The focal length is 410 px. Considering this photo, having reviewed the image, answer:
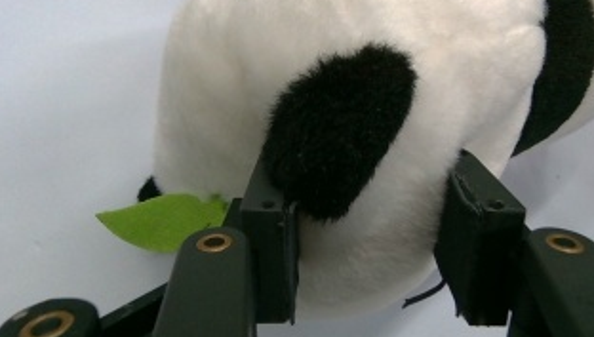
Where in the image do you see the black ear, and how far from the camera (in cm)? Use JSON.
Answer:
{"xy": [337, 130], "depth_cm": 8.3}

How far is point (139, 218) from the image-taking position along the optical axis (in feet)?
0.482

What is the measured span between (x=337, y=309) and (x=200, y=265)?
0.048 meters

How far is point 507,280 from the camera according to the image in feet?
0.245

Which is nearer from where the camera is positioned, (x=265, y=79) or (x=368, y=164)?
(x=368, y=164)

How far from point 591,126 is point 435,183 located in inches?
12.04

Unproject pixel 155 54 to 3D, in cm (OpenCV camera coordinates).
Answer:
(-7.5, -6.1, 22.3)

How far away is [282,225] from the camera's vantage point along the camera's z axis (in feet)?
0.253

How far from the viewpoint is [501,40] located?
81 mm

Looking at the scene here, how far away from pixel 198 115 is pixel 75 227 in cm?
8.8

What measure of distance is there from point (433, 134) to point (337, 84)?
25mm

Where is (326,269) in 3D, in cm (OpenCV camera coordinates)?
(0.7, 2.3, 9.6)

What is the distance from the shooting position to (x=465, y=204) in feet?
0.254

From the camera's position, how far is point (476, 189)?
0.078m

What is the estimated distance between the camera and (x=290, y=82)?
0.332 feet

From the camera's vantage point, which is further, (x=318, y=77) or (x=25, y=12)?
(x=25, y=12)

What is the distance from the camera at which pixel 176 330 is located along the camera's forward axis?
55 mm

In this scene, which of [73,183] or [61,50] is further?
[61,50]
